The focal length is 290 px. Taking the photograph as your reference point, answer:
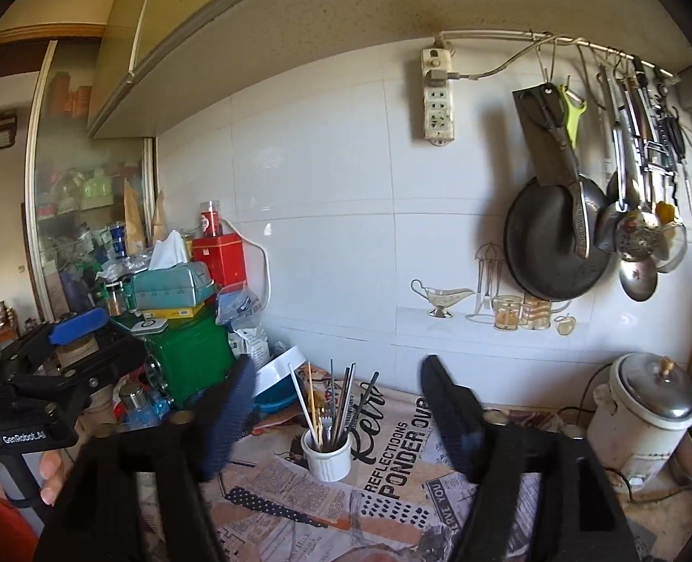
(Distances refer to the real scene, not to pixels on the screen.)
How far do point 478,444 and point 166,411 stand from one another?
69.7 cm

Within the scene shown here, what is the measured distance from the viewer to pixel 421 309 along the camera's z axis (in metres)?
0.589

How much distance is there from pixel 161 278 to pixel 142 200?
493 millimetres

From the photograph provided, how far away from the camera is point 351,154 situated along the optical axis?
0.561m

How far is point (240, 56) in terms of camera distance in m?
0.437

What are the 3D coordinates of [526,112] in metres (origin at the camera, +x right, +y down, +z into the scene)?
(0.298, -0.277, 0.341)

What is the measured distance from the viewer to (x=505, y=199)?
0.459 m

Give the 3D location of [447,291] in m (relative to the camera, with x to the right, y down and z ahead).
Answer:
(0.206, 0.021, 0.556)

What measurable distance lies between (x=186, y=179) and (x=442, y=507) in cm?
109.2

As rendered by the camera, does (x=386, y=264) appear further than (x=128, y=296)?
No

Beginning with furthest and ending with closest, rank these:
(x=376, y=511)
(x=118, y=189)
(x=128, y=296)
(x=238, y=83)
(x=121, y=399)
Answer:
(x=118, y=189) > (x=128, y=296) > (x=238, y=83) > (x=121, y=399) > (x=376, y=511)

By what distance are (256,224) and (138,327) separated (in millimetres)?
404

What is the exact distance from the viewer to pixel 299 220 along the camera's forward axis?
2.154 feet

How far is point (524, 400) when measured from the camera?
527 millimetres

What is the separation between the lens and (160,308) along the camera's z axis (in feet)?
2.012

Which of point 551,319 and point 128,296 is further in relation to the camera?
point 128,296

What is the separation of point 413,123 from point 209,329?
0.642m

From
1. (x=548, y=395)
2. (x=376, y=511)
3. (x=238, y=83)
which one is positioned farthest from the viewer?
(x=238, y=83)

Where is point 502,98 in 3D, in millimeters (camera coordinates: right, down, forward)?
(297, -345, 401)

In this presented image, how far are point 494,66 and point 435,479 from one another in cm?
79.5

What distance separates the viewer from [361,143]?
0.545m

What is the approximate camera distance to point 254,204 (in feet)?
2.296

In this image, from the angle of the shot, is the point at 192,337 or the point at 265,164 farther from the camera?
the point at 265,164
